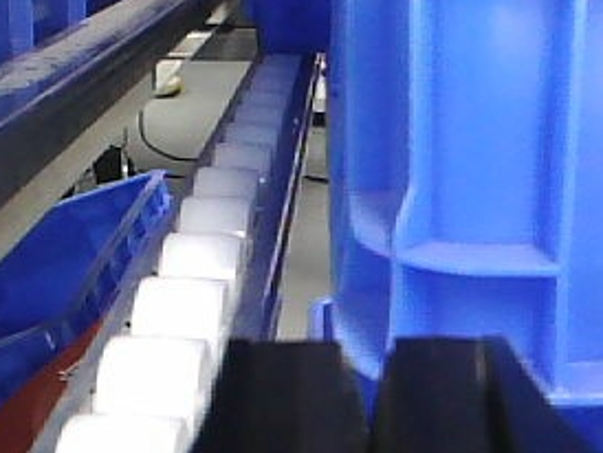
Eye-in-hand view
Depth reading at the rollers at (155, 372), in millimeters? Roughly 281 mm.
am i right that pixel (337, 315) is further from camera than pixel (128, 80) No.
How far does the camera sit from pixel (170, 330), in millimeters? About 306 mm.
